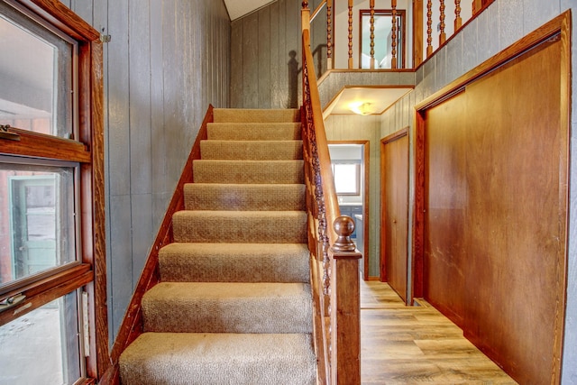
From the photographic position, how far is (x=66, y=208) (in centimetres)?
108

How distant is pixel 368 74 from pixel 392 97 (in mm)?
587

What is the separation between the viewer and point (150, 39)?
1.62 meters

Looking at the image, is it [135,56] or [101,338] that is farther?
[135,56]

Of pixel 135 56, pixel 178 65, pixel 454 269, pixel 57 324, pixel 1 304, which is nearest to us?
pixel 1 304

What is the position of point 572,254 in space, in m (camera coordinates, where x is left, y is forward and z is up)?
(-1.24, 1.26, -0.27)

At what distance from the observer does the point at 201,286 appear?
65.3 inches

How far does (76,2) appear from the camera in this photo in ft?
3.43

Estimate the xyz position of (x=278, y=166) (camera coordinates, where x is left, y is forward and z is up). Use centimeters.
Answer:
(8, 235, 21)

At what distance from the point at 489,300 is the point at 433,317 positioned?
2.38ft

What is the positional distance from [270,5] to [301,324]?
165 inches

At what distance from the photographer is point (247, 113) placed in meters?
3.06

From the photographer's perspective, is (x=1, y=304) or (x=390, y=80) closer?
(x=1, y=304)

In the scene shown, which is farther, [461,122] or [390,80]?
[390,80]

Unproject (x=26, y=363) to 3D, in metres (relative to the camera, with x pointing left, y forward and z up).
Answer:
(0.84, 0.93, -0.55)

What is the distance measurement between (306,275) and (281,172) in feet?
3.02

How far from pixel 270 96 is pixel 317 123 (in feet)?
8.81

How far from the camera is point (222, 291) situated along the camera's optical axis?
5.24ft

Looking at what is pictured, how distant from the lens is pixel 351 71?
2.88 metres

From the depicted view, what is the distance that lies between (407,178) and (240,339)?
2.54m

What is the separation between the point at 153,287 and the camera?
1645mm

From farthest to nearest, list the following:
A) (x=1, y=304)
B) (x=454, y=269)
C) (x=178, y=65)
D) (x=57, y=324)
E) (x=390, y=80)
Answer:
(x=390, y=80) → (x=454, y=269) → (x=178, y=65) → (x=57, y=324) → (x=1, y=304)

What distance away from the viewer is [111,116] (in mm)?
1260
